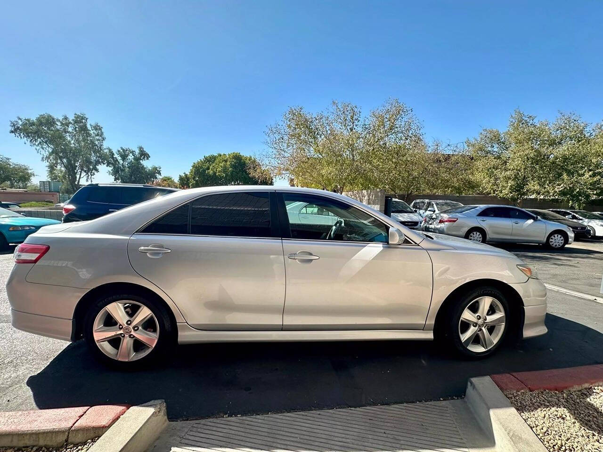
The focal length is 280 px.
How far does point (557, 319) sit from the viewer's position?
376 centimetres

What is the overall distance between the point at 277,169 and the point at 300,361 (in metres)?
16.8

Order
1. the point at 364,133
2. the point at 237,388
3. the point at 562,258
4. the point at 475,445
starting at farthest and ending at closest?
the point at 364,133
the point at 562,258
the point at 237,388
the point at 475,445

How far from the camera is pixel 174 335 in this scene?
8.21ft

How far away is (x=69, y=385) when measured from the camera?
230cm

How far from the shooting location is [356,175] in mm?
14930

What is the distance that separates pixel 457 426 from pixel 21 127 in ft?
156

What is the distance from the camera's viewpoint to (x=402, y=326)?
262 cm

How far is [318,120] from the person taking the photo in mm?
15516

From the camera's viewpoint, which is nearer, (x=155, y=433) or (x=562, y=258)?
(x=155, y=433)

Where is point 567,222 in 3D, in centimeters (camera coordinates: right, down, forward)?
(1155, -13, 1211)

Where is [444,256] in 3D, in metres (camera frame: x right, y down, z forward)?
(1.33, 0.29, 2.59)

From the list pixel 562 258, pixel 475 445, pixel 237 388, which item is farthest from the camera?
pixel 562 258

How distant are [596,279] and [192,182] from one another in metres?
65.2

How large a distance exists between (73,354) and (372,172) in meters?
14.2

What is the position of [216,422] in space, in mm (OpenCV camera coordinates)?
(-589, 1360, 1933)

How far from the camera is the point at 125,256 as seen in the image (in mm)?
2338

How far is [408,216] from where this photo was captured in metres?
11.4

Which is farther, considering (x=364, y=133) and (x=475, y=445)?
(x=364, y=133)

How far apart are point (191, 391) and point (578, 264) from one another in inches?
388

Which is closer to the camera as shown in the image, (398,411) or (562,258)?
(398,411)

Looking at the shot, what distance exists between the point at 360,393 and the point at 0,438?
92.6 inches

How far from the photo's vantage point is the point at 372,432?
1.86 m
